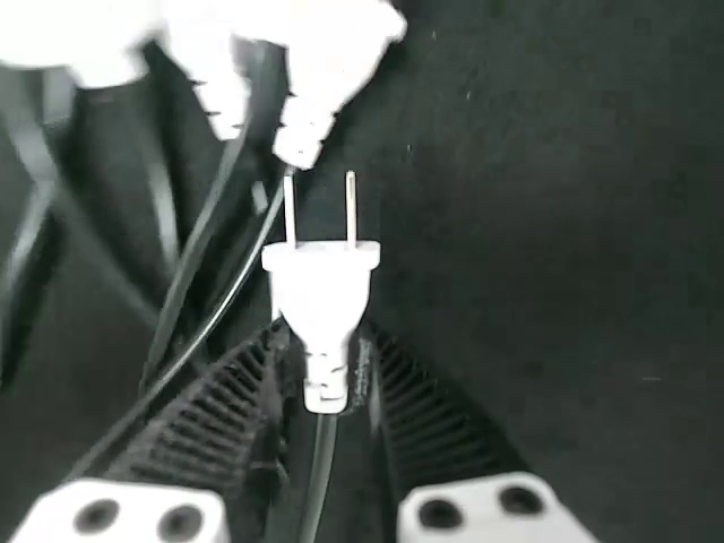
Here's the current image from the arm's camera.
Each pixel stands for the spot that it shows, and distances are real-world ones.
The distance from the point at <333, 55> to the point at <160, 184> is 6.1 centimeters.
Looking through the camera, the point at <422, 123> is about 13.5 centimeters away.
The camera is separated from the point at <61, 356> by 16.5 centimeters.
